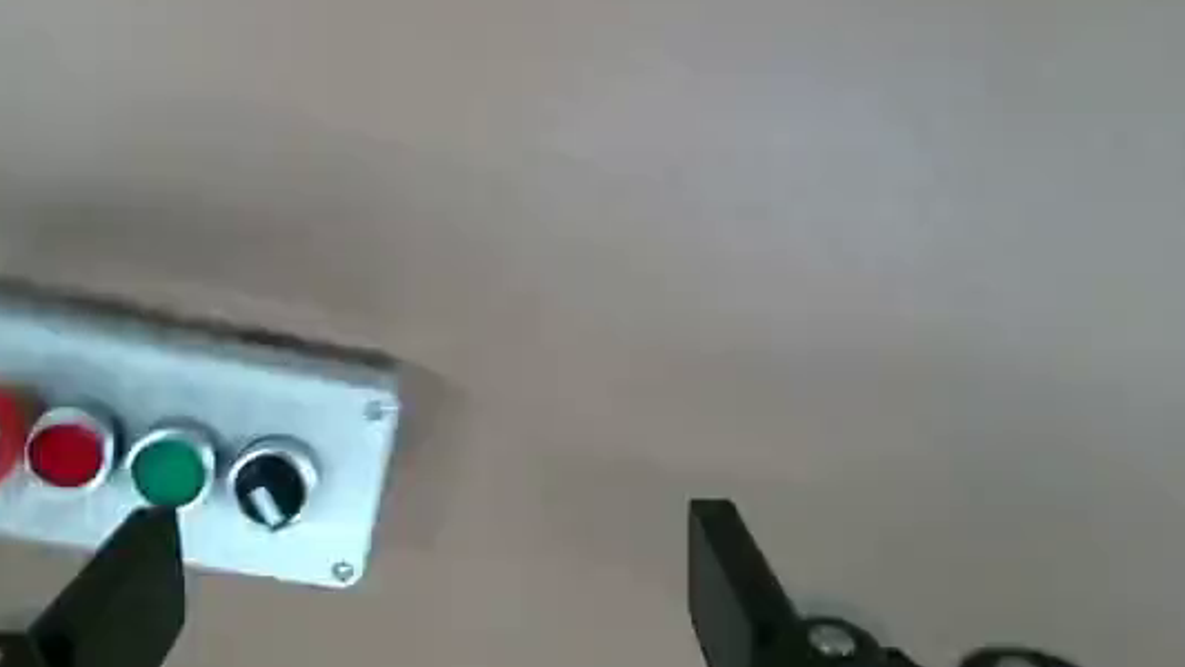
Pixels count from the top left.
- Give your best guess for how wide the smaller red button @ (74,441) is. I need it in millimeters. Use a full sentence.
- The width of the smaller red button @ (74,441) is 27 mm.
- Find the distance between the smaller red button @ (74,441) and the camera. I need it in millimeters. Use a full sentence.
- The smaller red button @ (74,441) has a depth from the camera of 276 mm.
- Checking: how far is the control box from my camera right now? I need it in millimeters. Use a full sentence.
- The camera is separated from the control box by 282 mm.
